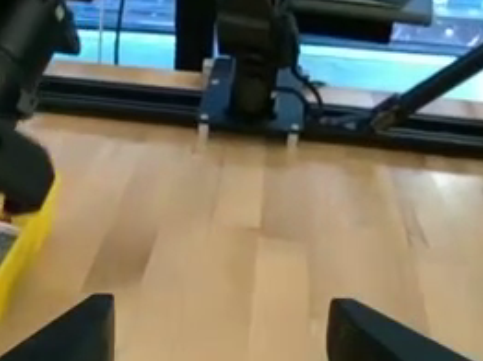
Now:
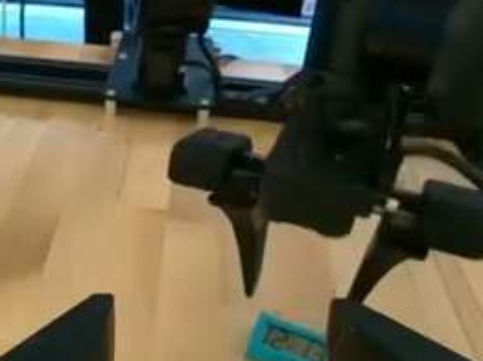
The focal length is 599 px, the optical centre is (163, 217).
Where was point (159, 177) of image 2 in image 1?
[251, 197]
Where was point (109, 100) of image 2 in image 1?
[202, 123]
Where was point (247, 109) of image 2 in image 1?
[337, 134]
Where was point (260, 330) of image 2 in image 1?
hidden
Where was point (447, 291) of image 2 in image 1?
out of view
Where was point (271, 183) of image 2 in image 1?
moved
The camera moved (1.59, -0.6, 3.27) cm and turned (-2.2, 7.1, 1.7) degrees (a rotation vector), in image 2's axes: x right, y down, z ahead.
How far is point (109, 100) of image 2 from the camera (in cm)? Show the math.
Match in image 1: (202, 123)
Lens distortion: small
With the camera's turn undone = (202, 123) rotated by (2.2, -7.1, -1.7) degrees = (125, 99)
Shift in x = 125 − 109 = 16 px
Pixels from centre = 125 − 163 = -38 px
Depth = (focal length × move right − pixels from centre × move ahead) / shift = (599 × 1.59 − (-38) × 3.27) / 16 = (952.41 − (-124.26)) / 16 = 1076.67 / 16 = 67.3 cm
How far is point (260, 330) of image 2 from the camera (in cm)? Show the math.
Match in image 1: hidden, so can't triangulate
Depth ≈ 42.1 cm
